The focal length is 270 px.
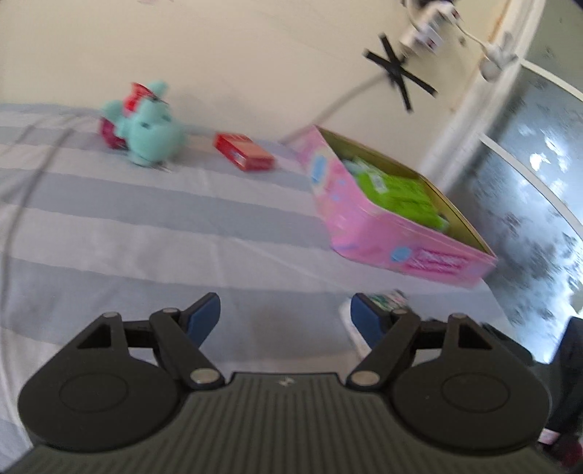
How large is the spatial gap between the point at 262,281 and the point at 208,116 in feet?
1.192

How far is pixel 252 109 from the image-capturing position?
1.538 ft

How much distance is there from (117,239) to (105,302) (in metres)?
0.060

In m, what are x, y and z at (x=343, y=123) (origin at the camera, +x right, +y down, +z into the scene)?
(0.125, -0.237, 0.542)

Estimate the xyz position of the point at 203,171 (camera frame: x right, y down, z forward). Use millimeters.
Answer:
(-101, -78, 322)

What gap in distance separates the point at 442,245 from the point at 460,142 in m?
0.498

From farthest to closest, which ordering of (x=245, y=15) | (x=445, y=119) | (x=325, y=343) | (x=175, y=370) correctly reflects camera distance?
1. (x=445, y=119)
2. (x=245, y=15)
3. (x=325, y=343)
4. (x=175, y=370)

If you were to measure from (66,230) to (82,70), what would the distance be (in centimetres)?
35.1

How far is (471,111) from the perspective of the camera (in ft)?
1.791

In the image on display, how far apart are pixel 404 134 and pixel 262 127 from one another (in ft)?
1.185

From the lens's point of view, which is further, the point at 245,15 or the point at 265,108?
the point at 265,108

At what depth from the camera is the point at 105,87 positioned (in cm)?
34.5

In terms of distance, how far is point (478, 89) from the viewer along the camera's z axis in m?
0.506

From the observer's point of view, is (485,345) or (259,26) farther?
(259,26)

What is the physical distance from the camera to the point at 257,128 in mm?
498

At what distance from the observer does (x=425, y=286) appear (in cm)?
32.3

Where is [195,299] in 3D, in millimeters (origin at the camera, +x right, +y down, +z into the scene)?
(-65, 47, 185)

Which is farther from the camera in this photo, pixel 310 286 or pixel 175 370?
pixel 310 286

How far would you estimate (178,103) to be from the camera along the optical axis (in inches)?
16.41

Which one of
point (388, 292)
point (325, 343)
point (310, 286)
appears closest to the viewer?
point (325, 343)

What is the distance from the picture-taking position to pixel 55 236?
0.161m

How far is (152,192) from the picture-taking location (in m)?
0.253

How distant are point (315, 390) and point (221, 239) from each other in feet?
0.662
